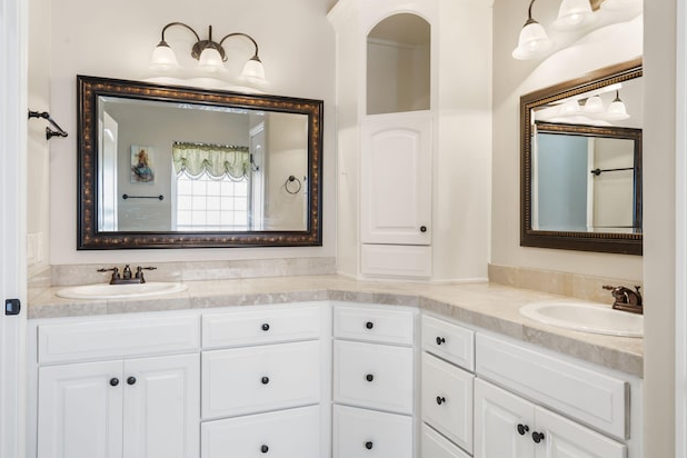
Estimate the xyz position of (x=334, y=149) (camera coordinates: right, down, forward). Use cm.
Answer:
(-6, -48, 284)

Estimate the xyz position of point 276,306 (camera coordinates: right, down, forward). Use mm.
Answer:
(-306, 351, 2149)

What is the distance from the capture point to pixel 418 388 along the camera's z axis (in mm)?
2086

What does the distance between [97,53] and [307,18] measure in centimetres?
116

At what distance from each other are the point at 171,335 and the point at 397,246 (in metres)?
1.18

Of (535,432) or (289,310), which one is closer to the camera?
(535,432)

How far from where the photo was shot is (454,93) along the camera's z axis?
2.44 metres

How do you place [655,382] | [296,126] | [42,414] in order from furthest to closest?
[296,126] → [42,414] → [655,382]

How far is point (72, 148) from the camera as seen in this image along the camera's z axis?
7.55ft

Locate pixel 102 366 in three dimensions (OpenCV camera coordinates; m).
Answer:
(-0.95, 0.54, 1.87)

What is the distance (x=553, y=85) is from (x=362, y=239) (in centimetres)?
119

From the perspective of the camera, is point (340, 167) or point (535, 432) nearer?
point (535, 432)

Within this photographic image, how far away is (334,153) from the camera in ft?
9.30

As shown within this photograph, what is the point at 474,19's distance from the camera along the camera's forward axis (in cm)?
247

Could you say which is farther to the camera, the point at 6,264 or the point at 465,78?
the point at 465,78

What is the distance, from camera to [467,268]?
2480 millimetres

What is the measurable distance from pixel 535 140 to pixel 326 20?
143 centimetres

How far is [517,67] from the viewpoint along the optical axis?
2351 mm

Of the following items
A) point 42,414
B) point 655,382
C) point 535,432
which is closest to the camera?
point 655,382

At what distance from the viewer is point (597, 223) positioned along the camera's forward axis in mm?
1927

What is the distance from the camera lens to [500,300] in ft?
6.46

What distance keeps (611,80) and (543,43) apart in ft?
1.13

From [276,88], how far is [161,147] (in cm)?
73
